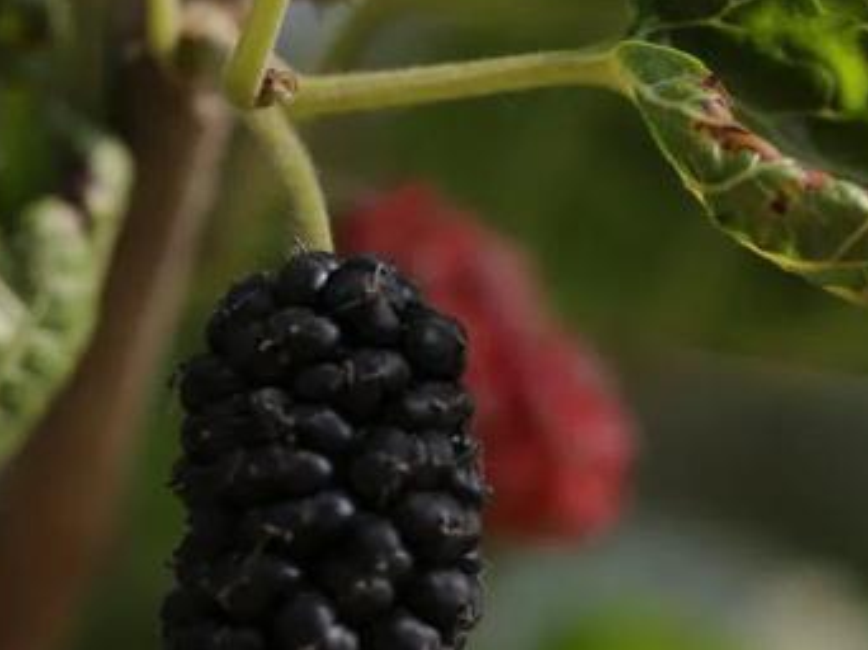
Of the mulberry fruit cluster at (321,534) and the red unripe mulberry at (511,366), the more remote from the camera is the red unripe mulberry.
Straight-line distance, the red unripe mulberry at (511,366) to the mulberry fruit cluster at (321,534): 6.5 cm.
